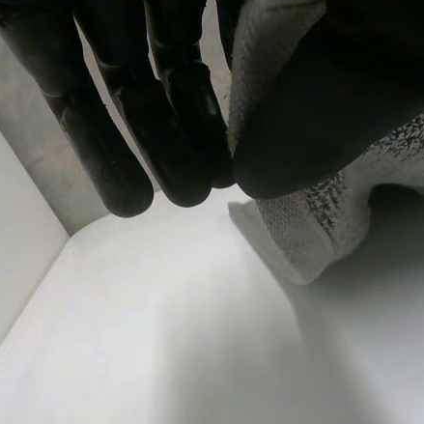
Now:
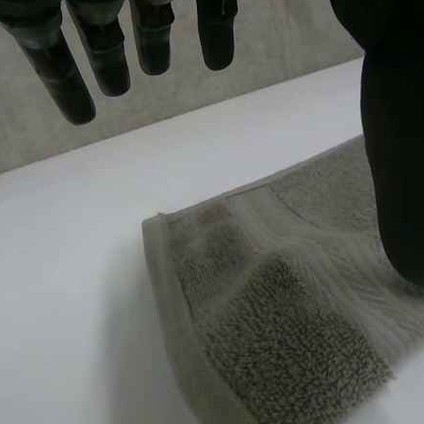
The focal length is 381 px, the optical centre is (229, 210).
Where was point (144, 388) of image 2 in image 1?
[295, 387]
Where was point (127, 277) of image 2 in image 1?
[246, 294]
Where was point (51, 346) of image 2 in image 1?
[191, 358]
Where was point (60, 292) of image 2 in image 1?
[184, 312]
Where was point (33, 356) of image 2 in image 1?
[176, 369]
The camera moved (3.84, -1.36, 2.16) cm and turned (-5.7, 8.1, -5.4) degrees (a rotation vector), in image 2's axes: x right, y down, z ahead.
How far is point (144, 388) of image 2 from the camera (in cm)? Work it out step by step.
Match in image 1: (295, 387)
Lens distortion: small
Corrected for the turn = (295, 387) rotated by (5.7, -8.1, 5.4) degrees = (225, 344)
Disparity in x = 225 - 144 = 81 px
Pixels from centre = 225 - 229 = -4 px
Depth = (focal length × move right - pixels from centre × move ahead) / disparity = (381 × 3.84 - (-4) × 2.16) / 81 = (1463.04 - (-8.64)) / 81 = 1471.68 / 81 = 18.2 cm
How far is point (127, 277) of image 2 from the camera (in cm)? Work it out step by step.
Match in image 1: (246, 294)
Lens distortion: small
Corrected for the turn = (246, 294) rotated by (5.7, -8.1, 5.4) degrees = (186, 254)
Disparity in x = 186 - 127 = 59 px
Pixels from centre = 186 - 229 = -43 px
Depth = (focal length × move right - pixels from centre × move ahead) / disparity = (381 × 3.84 - (-43) × 2.16) / 59 = (1463.04 - (-92.88)) / 59 = 1555.92 / 59 = 26.4 cm
